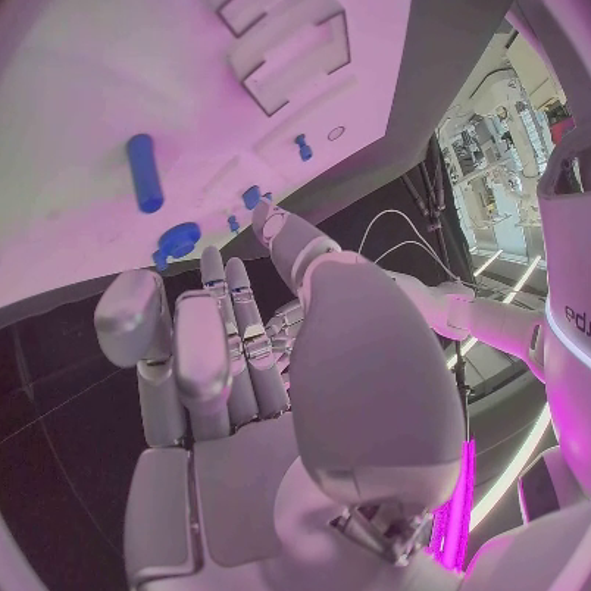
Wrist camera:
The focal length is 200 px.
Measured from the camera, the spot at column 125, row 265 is 0.21 meters away.
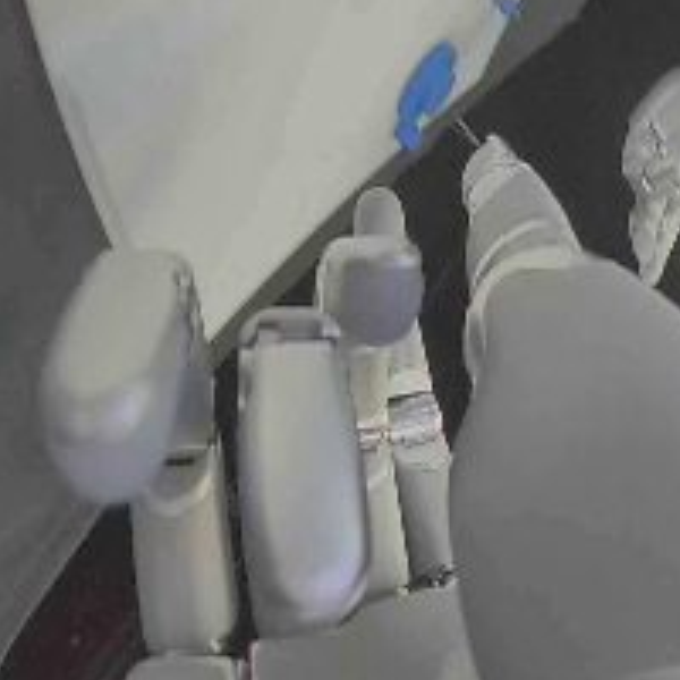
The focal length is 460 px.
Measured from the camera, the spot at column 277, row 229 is 0.32 meters away.
